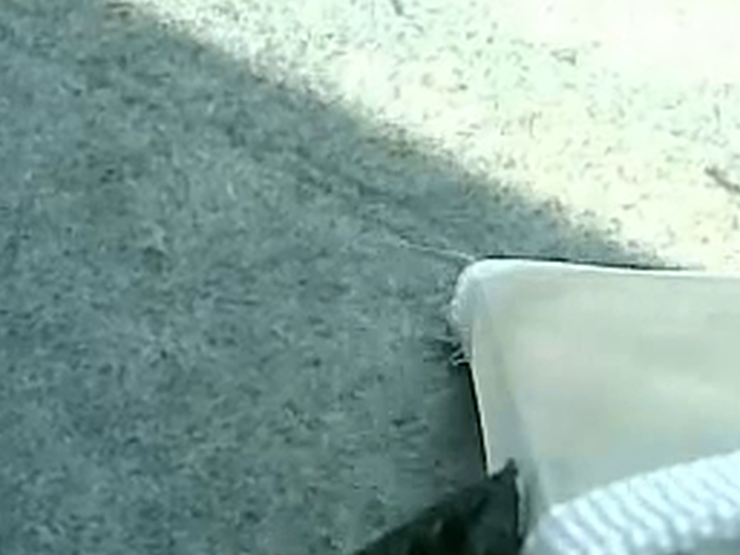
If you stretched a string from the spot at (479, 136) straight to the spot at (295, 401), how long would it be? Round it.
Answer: 0.08 meters
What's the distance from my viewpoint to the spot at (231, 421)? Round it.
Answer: 0.31 meters
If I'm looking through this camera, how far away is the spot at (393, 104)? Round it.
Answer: 0.33 meters
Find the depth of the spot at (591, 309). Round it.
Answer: 0.30 meters
